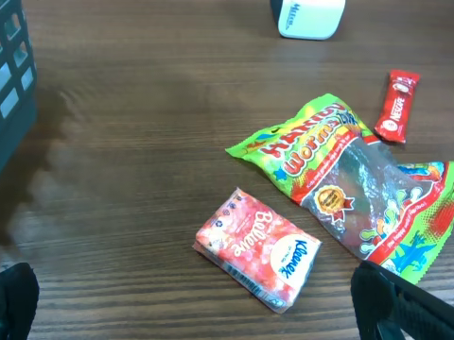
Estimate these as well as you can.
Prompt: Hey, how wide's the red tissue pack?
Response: 2.8 inches.

